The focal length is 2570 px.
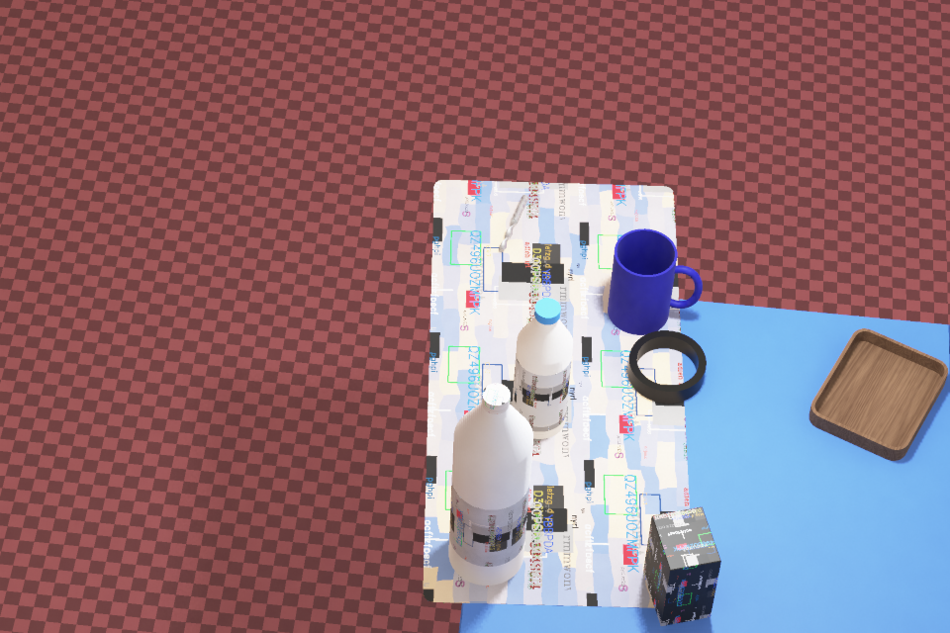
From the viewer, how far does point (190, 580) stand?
4088mm

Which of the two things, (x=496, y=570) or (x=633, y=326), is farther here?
(x=633, y=326)

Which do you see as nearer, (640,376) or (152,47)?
(640,376)

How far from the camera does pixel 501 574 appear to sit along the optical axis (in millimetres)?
2968

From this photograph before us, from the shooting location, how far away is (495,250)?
10.825 ft

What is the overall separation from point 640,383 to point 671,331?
3.50 inches

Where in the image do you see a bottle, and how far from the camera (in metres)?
[543,370], 3.008 metres

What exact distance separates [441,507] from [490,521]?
0.585 ft

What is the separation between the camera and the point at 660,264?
126.54 inches

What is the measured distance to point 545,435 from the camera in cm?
311.1

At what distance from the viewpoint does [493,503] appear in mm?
2851

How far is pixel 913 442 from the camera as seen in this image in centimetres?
313.0

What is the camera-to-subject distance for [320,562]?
4117 mm

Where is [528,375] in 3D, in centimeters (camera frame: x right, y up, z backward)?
(6.3, -6.9, -302.4)

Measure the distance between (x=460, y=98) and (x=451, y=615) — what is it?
1125 mm

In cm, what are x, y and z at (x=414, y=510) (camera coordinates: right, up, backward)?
(-9.9, -31.7, -418.5)

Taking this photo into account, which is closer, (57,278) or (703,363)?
(703,363)

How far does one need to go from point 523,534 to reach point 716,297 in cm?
160.6
